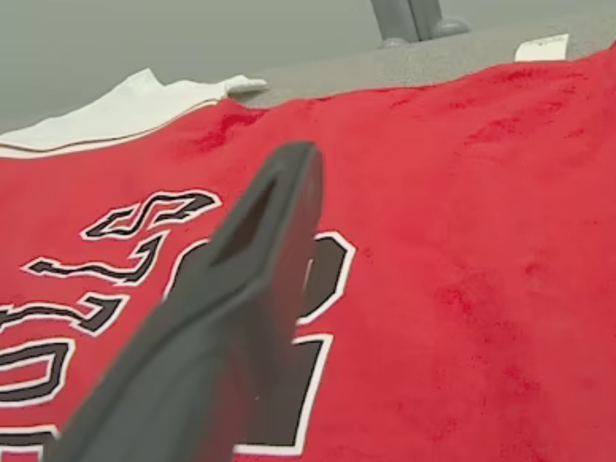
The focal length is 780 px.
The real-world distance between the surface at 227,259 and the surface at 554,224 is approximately 0.211 m.
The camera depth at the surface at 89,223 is 0.383 m.
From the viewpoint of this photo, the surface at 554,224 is 0.277 m away.
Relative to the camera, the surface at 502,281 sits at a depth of 0.258 m.
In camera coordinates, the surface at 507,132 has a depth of 0.333 m.
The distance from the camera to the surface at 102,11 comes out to 0.819 m.
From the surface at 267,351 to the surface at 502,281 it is 0.183 m.
